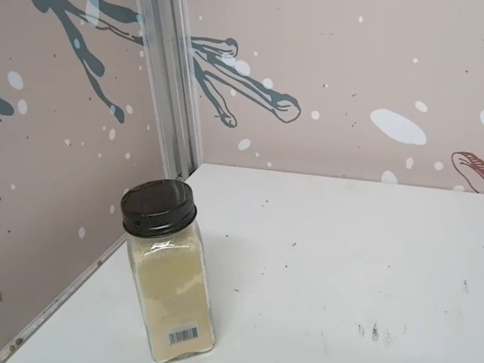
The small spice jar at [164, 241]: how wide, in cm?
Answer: ~4.1 cm.
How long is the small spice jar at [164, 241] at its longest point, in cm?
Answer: ~10.7 cm.
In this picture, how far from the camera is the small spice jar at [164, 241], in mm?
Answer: ~235 mm.
